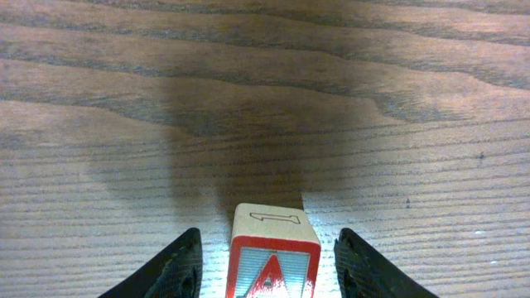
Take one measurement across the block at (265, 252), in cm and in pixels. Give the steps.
Actual span ≈ 2.9 cm
Edges: (231, 249), (319, 258)
Apparent span = √((319 - 231)² + (258 - 249)²) = 88 px
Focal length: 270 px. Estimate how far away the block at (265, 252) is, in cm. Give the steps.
Depth = focal length × actual span / apparent span = 270 × 2.9 / 88 = 8.9 cm
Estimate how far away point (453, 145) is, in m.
0.117
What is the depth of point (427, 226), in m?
0.121
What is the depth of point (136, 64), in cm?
10.4
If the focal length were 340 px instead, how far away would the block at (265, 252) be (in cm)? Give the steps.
Depth = focal length × actual span / apparent span = 340 × 2.9 / 88 = 11.2 cm
